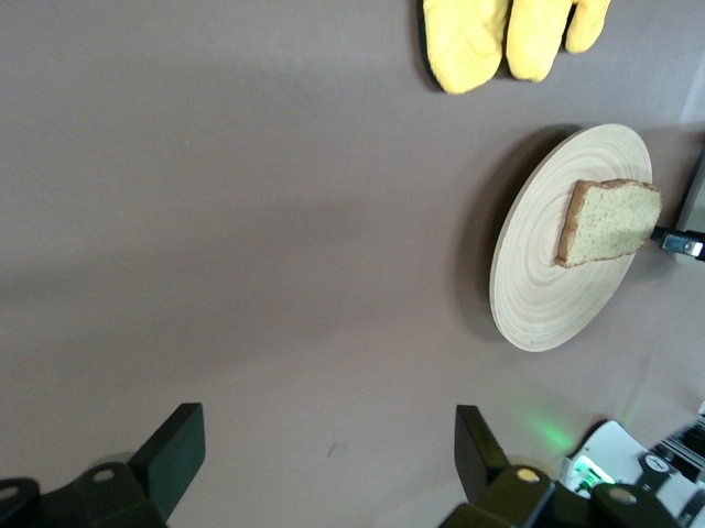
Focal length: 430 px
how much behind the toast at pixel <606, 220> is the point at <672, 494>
roughly 248 mm
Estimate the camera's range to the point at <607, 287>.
roughly 620 mm
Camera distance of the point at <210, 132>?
roughly 309 mm
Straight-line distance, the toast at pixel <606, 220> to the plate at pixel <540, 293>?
roughly 124 mm
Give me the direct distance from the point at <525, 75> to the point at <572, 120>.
roughly 132 mm
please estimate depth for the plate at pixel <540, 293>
roughly 575 mm
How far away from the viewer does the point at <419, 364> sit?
roughly 529 mm
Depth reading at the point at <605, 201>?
roughly 533 mm
